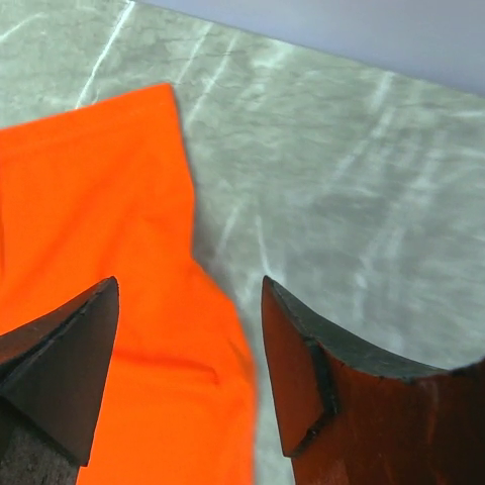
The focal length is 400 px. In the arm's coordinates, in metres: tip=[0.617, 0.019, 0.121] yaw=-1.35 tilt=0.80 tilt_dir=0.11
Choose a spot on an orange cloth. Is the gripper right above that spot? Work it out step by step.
Orange cloth: at (44, 207)
Going straight down, the gripper lands at: (178, 257)
Offset right in the image ≈ -0.078 m
Offset up in the image ≈ 0.031 m
Image right, in the arm's axes = (cos(yaw), sin(yaw)) = (cos(-1.35), sin(-1.35)) = (0.219, -0.976)
Image up, in the arm's axes = (-sin(yaw), cos(yaw)) = (0.976, 0.219)
Move = offset right · image right + offset up · image up = -0.078 · (0.219, -0.976) + 0.031 · (0.976, 0.219) = (0.013, 0.083) m
Target = tip + move = (0.617, 0.019) + (0.013, 0.083) = (0.630, 0.102) m
Length of the move = √(0.013² + 0.083²) = 0.084 m
Lined up (within 0.02 m)? 0.084 ≥ 0.02, so no
